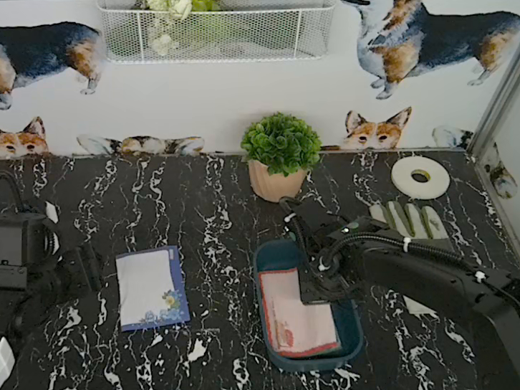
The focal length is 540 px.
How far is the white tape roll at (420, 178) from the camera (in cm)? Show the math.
Opposite edges: (391, 178), (450, 178)
True span ≈ 12.8 cm
Apparent span = 450 − 391 = 59 px
Distance = focal length × true span ÷ apparent span = 540 × 12.8 ÷ 59 = 117.2 cm
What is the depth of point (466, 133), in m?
1.252
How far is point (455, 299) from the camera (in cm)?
53.6
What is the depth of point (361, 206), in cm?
114.2
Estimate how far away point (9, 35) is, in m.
1.019
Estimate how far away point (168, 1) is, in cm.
84.6
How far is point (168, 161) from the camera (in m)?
1.242
